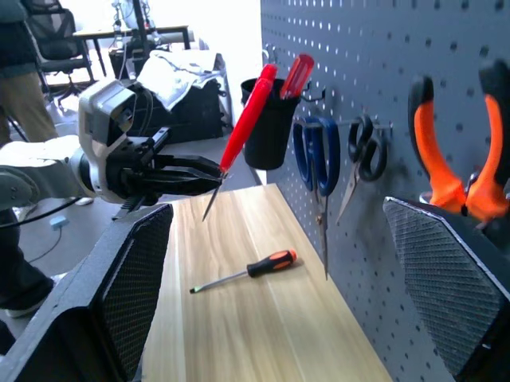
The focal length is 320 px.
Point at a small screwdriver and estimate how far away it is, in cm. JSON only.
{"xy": [282, 259], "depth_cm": 51.7}
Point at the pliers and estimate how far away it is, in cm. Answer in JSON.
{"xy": [484, 200], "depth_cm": 16.2}
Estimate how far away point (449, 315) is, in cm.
7.3
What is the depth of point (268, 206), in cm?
67.6
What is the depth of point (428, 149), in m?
0.18
